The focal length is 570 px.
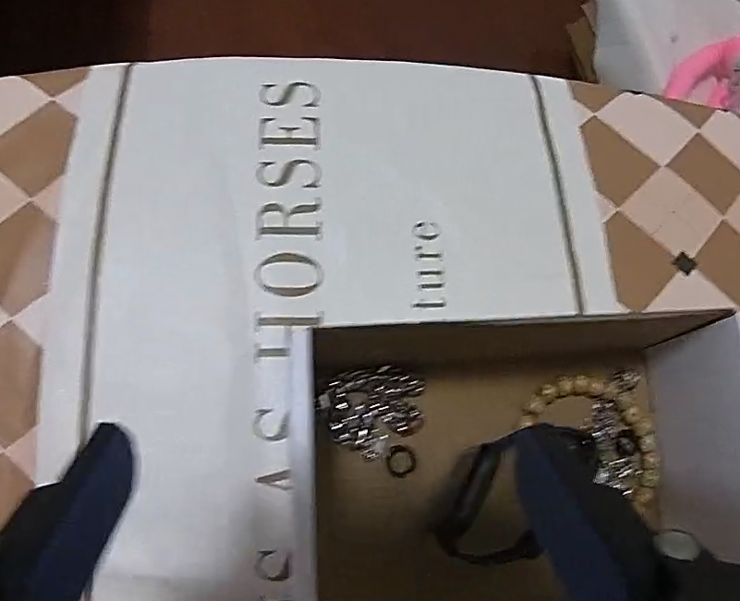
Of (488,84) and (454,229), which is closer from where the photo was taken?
(454,229)

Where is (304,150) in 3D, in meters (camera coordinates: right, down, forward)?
(-0.031, -0.072, 0.263)

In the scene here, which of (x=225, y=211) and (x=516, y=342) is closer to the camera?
(x=516, y=342)

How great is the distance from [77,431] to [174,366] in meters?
0.052

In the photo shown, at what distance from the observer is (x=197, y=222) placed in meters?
0.245

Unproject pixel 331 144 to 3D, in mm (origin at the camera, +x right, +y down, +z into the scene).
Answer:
(-18, -75, 266)

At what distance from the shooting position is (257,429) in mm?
225

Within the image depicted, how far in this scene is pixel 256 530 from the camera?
21.4 cm

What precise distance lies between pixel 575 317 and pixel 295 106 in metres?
0.170

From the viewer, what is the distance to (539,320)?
0.182m

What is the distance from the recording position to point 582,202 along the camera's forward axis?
0.917 feet

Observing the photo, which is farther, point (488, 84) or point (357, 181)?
point (488, 84)

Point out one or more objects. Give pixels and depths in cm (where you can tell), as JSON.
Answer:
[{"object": "black band", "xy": [470, 501]}, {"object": "tan bead bracelet", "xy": [623, 414]}, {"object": "open cardboard box", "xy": [710, 386], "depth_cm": 21.0}, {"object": "small black ring", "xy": [398, 462]}, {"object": "silver chain", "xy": [370, 406]}]

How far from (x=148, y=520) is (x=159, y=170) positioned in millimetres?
158

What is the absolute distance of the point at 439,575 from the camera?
21.9 centimetres

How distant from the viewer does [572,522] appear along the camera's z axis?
0.087 meters

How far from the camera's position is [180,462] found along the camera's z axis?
21.6 centimetres

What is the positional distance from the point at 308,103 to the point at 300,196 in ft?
0.172
